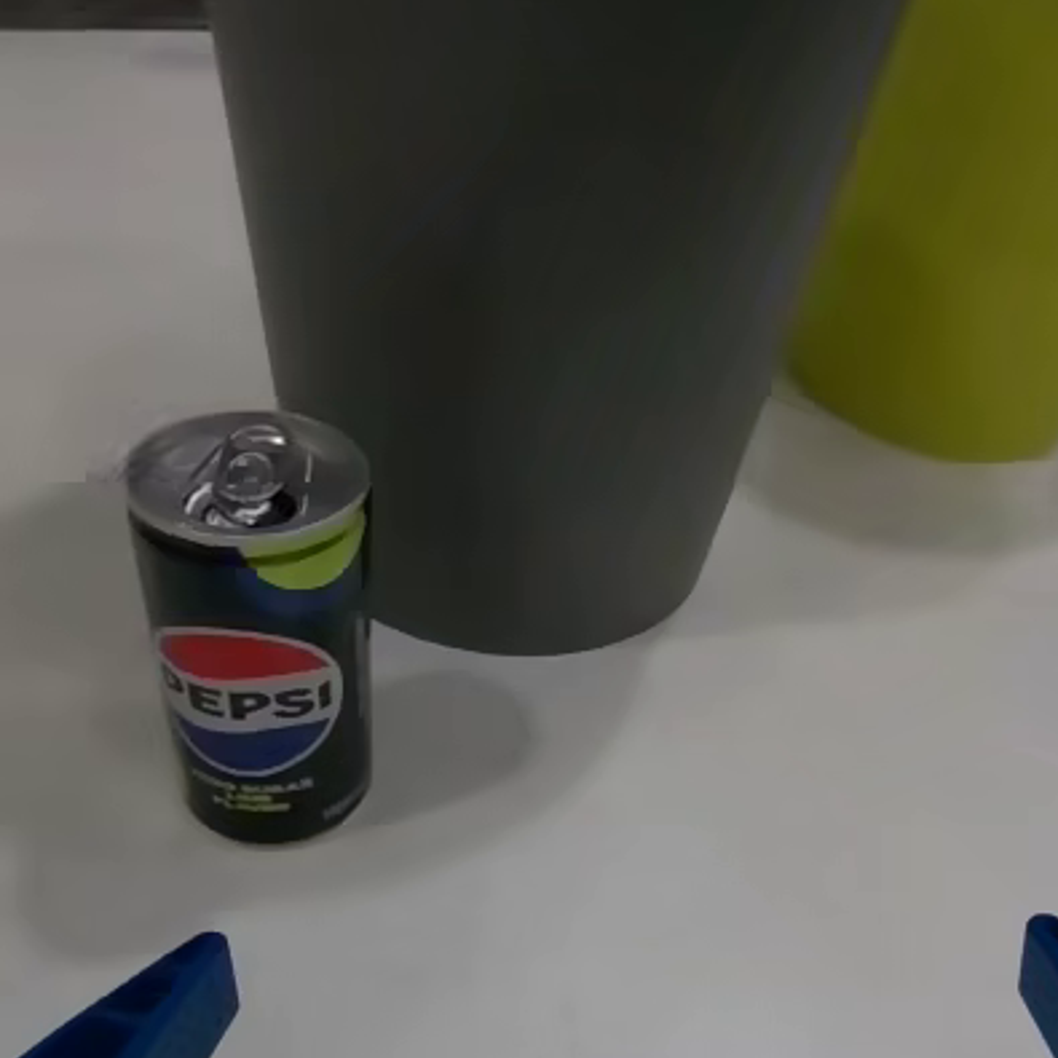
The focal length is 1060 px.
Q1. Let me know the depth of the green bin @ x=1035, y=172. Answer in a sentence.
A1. The range from the camera to the green bin @ x=1035, y=172 is 16.1 inches.

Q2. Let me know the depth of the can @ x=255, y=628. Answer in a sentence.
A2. The range from the camera to the can @ x=255, y=628 is 9.1 inches.

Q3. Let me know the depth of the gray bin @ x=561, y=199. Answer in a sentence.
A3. The range from the camera to the gray bin @ x=561, y=199 is 9.6 inches.

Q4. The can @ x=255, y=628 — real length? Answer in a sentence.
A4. Along its longest axis, the can @ x=255, y=628 measures 4.4 inches.

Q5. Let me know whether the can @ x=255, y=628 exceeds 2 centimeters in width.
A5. Yes

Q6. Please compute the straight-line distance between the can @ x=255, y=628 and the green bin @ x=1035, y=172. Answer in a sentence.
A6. Measured point to point, the can @ x=255, y=628 and the green bin @ x=1035, y=172 are 13.8 inches apart.

